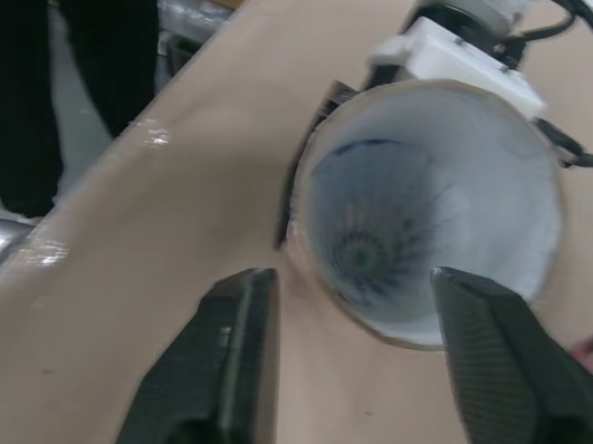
> Hey, which is nearer the camera, point column 449, row 187 or point column 60, row 230?
point column 449, row 187
> Hey, which is nearer the camera, point column 484, row 319 or point column 418, row 167?
point column 484, row 319
> Hey, which is nearer the camera, point column 131, row 195 or point column 250, row 276?
point column 250, row 276
> How much distance lies between point column 226, row 31 and point column 418, row 167, point to point? In inches, please. Round it. Number only.
9
> Say the depth of point column 226, row 31. In inches, please. Round it. Number only.
14
> I'd like to know the distance between point column 60, row 230 and point column 250, row 276. In inches, please. Round it. Number only.
7
